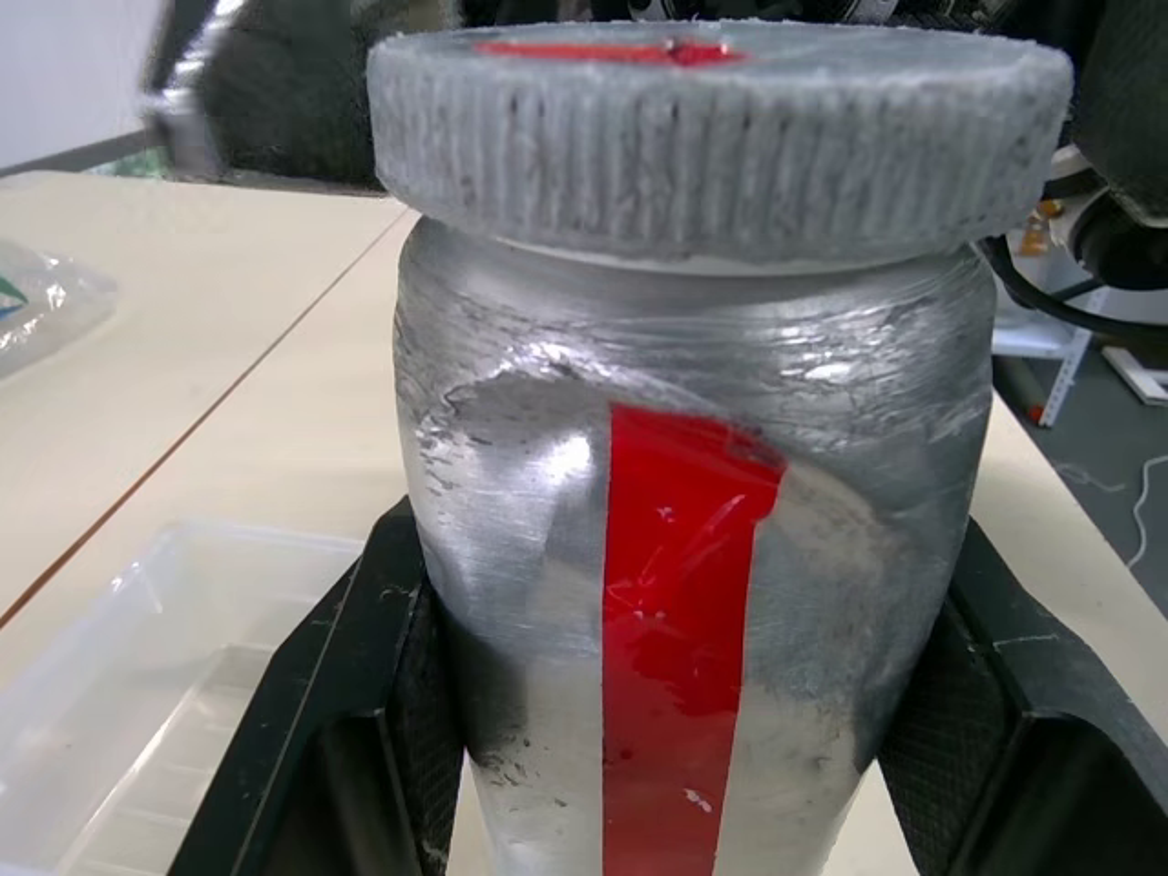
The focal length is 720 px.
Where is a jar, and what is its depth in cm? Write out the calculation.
Location: (685, 604)
Edge pixels: (404, 448), (979, 448)
Size in the image = 979 − 404 = 575 px
True size ≈ 4.9 cm
Distance from the camera = focal length × true size / size in the image = 720 × 4.9 / 575 = 6.1 cm
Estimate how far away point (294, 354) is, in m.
0.38
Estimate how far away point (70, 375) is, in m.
0.36
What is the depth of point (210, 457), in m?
0.31
